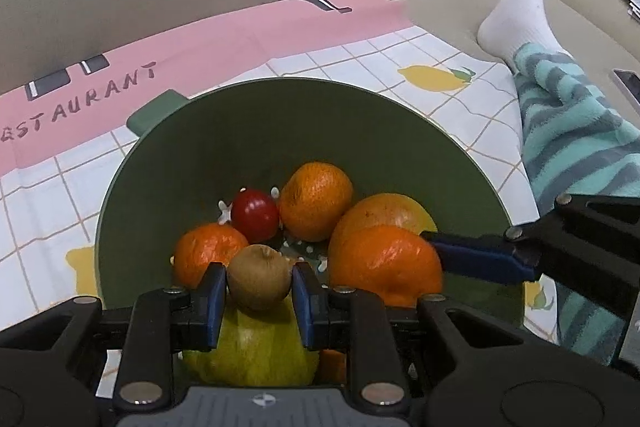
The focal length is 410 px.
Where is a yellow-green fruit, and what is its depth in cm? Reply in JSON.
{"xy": [256, 351], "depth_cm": 13.6}
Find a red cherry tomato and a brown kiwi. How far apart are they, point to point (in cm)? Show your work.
Red cherry tomato: at (256, 215), depth: about 23.6 cm
Brown kiwi: at (260, 277), depth: about 14.1 cm
Offset in the image plane: about 1.3 cm
Depth offset = 23.6 - 14.1 = 9.5 cm
Distance = sqrt(offset in the image plane^2 + depth offset^2) = sqrt(1.3^2 + 9.5^2) = 9.6 cm
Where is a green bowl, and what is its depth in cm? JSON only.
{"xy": [262, 122], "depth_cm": 23.7}
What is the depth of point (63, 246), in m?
0.24
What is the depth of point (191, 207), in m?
0.23
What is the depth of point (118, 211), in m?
0.17
